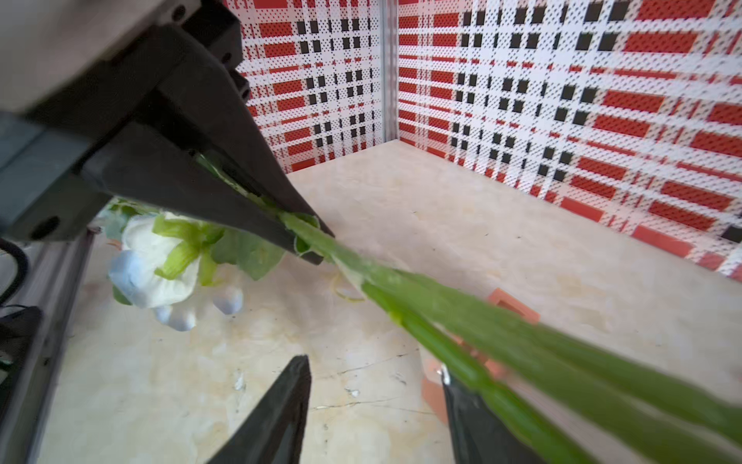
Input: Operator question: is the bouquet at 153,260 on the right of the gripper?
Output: No
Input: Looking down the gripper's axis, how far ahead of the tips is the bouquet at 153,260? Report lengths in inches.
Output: 2 in
